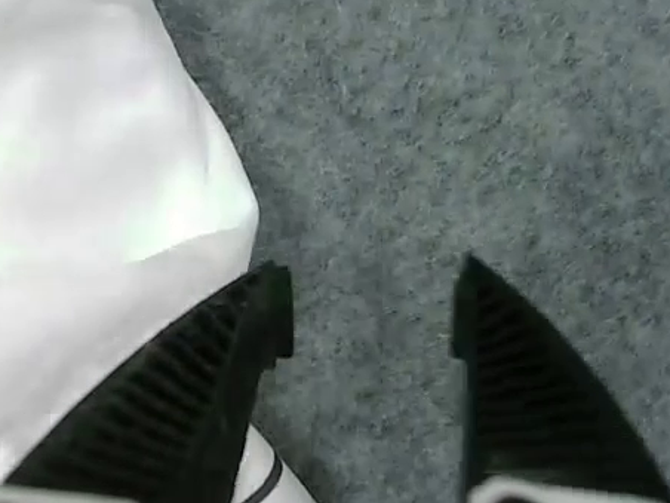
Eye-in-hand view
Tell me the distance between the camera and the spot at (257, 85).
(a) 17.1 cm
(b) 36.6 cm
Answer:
a
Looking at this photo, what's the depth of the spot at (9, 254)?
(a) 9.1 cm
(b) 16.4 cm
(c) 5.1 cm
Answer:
b
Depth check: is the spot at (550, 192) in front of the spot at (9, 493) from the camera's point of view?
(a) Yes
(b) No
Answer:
b
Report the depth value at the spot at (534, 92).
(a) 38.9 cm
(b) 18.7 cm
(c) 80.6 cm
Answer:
b
